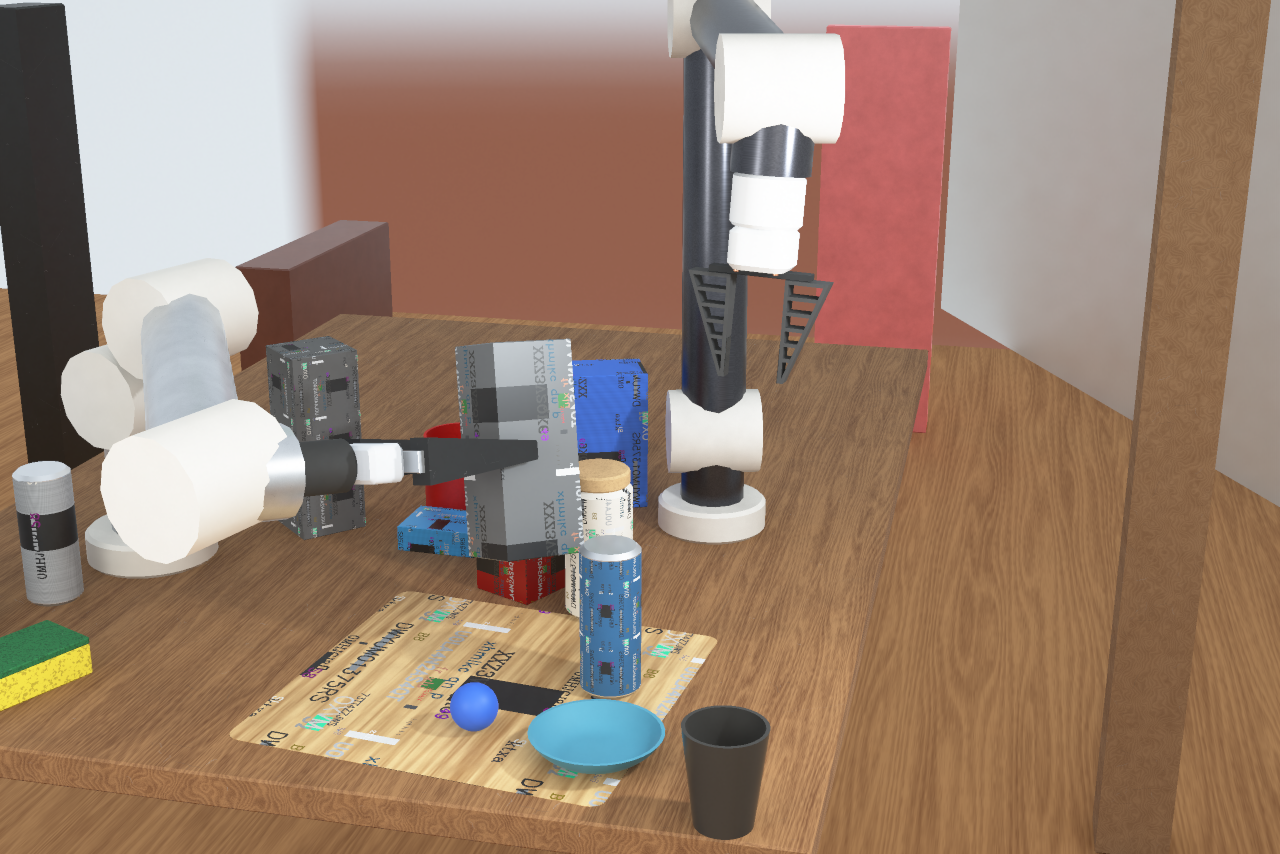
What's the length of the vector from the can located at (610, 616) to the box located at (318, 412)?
approx. 0.50 metres
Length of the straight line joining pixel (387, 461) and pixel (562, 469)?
approx. 0.18 metres
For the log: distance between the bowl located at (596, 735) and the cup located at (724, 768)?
approx. 0.19 metres
